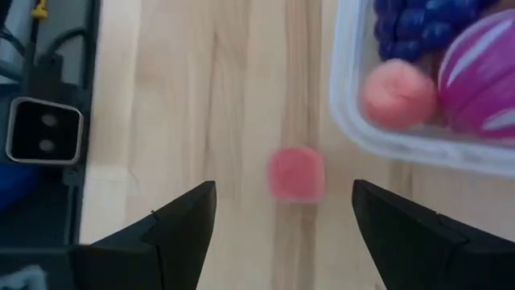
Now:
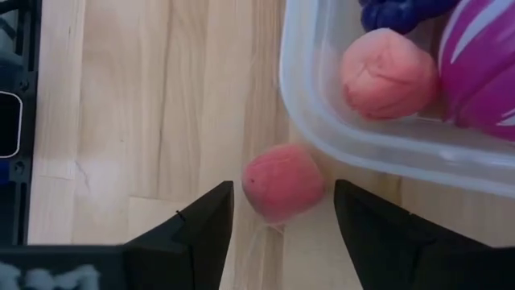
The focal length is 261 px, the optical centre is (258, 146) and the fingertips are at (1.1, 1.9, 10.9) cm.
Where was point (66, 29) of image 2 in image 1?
[120, 53]
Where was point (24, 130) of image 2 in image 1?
[81, 139]
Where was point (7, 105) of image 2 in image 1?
[67, 117]
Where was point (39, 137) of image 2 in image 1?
[91, 146]
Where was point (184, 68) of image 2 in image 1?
[228, 88]
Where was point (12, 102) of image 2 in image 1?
[72, 115]
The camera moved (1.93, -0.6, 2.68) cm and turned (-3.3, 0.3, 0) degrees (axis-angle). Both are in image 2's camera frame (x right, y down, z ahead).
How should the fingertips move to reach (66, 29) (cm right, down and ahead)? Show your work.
Match in image 1: (120, 53)
Lens distortion: small
Without the rotation = (120, 53) rotated by (3.3, -0.3, 0) degrees = (115, 35)
Shift in x = 115 - 66 = 49 px
Pixels from centre = 115 - 258 = -143 px
Depth = (focal length × move right - pixels from centre × move ahead) / shift = (261 × 1.93 - (-143) × 2.68) / 49 = (503.73 - (-383.24)) / 49 = 886.97 / 49 = 18.1 cm
Right of the camera ≈ -13.5 cm
Down from the camera ≈ -8.2 cm
Offset = (right, down, depth) - fingertips = (-13.5, -8.2, 18.1) - (1.1, 1.9, 10.9) = (-14.6, -10.1, 7.2) cm
Between the fingers? no
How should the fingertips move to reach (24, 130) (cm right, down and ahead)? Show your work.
Match in image 1: (81, 139)
Lens distortion: small
Without the rotation = (81, 139) rotated by (3.3, -0.3, 0) degrees = (78, 124)
Shift in x = 78 - 24 = 54 px
Pixels from centre = 78 - 258 = -180 px
Depth = (focal length × move right - pixels from centre × move ahead) / shift = (261 × 1.93 - (-180) × 2.68) / 54 = (503.73 - (-482.4)) / 54 = 986.13 / 54 = 18.3 cm
Right of the camera ≈ -16.6 cm
Down from the camera ≈ -1.2 cm
Offset = (right, down, depth) - fingertips = (-16.6, -1.2, 18.3) - (1.1, 1.9, 10.9) = (-17.7, -3.1, 7.4) cm
Between the fingers? no
